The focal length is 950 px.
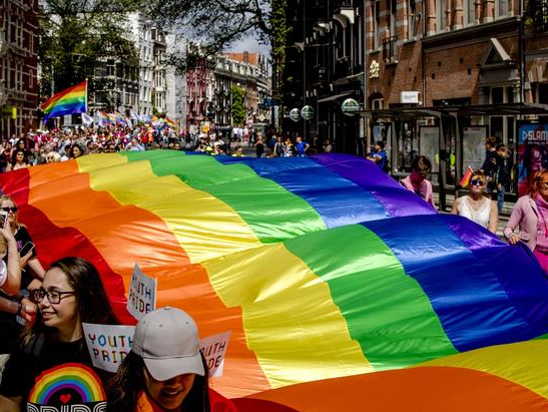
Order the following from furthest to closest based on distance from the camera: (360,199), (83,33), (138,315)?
1. (83,33)
2. (360,199)
3. (138,315)

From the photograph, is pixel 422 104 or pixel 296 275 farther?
pixel 422 104

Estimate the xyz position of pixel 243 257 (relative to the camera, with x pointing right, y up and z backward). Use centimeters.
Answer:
(-26, -45, -834)

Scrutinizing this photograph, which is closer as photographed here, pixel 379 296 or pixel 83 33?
pixel 379 296

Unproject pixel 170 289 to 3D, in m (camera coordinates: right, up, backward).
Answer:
(-0.86, -0.69, -7.86)

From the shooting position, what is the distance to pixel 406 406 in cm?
400

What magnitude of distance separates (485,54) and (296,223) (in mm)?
18917

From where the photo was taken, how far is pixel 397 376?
4.55 m

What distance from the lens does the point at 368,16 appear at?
127 feet

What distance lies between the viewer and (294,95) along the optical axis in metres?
57.4

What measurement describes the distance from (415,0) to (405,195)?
2388 centimetres

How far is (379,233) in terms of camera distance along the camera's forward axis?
27.1ft

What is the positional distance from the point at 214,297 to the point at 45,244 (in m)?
2.37

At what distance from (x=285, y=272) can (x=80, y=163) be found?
6254 mm

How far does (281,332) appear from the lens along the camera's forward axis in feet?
21.3

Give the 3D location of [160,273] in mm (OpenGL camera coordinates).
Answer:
(-1008, -598, -8444)

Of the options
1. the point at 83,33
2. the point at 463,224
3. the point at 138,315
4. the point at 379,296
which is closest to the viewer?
the point at 138,315

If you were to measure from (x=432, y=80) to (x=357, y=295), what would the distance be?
82.1 ft

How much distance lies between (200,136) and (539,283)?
31.5 m

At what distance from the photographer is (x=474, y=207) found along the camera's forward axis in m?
9.81

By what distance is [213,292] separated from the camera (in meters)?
7.73

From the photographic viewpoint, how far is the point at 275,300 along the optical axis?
724 cm

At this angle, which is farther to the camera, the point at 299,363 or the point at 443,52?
the point at 443,52
